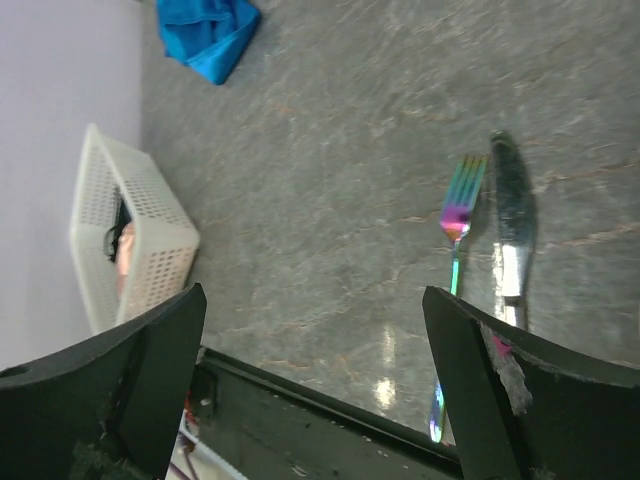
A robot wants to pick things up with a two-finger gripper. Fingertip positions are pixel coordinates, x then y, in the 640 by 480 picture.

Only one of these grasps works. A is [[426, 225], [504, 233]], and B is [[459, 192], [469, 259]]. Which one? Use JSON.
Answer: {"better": "A", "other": "finger_hits_object"}

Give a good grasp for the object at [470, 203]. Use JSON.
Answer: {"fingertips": [[437, 209], [496, 211]]}

